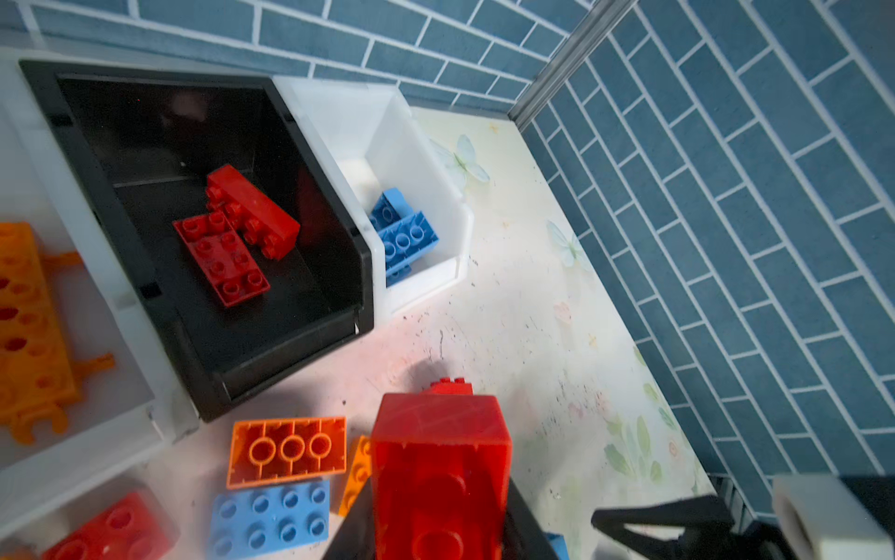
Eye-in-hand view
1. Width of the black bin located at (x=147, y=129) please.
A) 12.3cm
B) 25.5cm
A)
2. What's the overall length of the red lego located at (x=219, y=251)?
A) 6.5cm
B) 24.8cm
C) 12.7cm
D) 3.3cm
A)
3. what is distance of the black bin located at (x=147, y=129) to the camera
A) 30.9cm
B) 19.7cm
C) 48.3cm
B)
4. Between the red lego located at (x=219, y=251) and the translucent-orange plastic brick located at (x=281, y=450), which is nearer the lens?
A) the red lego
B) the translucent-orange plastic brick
B)
